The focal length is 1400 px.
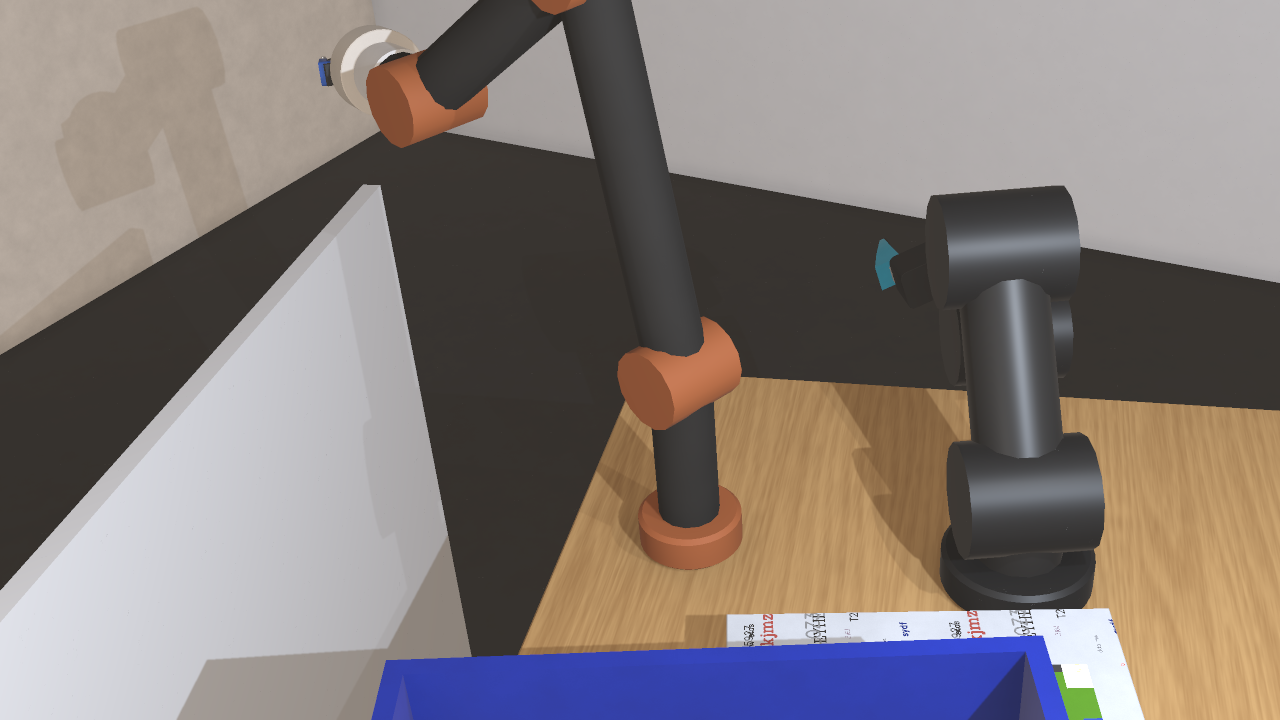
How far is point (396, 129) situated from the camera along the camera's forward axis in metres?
1.189

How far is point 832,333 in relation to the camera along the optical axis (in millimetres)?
3035

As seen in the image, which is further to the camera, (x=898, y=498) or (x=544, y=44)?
(x=544, y=44)

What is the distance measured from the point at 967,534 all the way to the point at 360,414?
66.2 cm

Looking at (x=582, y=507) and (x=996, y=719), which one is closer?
(x=996, y=719)

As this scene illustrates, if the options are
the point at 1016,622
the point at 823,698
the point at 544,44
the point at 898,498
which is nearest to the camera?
the point at 823,698

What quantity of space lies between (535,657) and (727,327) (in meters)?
2.262

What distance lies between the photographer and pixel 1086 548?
1.137m

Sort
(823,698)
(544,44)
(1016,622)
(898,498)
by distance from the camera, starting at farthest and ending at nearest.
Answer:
(544,44)
(898,498)
(1016,622)
(823,698)

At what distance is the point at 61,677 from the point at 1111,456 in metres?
0.937

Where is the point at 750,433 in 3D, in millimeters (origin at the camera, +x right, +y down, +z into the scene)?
(112, 74, 1412)

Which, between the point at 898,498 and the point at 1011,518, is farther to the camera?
the point at 898,498

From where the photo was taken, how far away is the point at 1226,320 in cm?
295.8

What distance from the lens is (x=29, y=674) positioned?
973mm

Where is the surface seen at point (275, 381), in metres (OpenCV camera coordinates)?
(-0.336, 0.020, 1.291)

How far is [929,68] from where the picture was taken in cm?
324.5

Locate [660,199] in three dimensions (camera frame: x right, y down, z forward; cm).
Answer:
(1.6, -12.7, 110.3)

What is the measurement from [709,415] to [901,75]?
228.8 centimetres

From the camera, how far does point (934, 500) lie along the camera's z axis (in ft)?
4.266

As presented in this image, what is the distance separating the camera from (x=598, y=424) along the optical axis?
281.2 centimetres

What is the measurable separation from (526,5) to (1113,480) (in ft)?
2.278

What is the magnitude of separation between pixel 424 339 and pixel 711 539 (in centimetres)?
200.5

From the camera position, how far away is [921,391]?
1452mm
